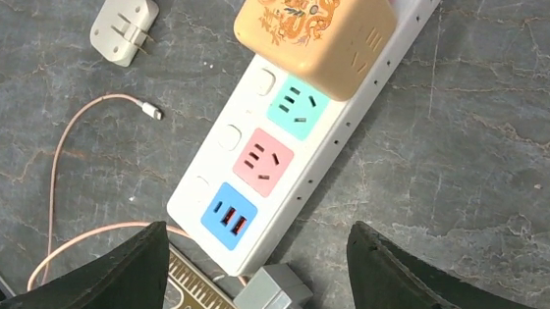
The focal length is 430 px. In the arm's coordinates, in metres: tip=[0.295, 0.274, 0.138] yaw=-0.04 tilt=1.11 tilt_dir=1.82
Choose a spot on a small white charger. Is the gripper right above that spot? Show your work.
Small white charger: pixel (125, 25)
Going straight down, the gripper lands at: (365, 235)
Error right in the picture ≈ -0.201 m
Error up in the picture ≈ 0.185 m
Picture right, in the arm's axes = (cos(yaw), sin(yaw)) = (cos(-0.04), sin(-0.04)) = (0.999, -0.040)
Picture up, in the arm's axes = (-sin(yaw), cos(yaw)) = (0.040, 0.999)
Move = error right × picture right + error up × picture up = -0.201 × (0.999, -0.040) + 0.185 × (0.040, 0.999) = (-0.193, 0.193) m
New position = tip + move = (0.295, 0.274) + (-0.193, 0.193) = (0.102, 0.467) m
Distance to move = √((-0.193)² + 0.193²) = 0.273 m
Lined up (within 0.02 m)? 0.273 ≥ 0.02, so no
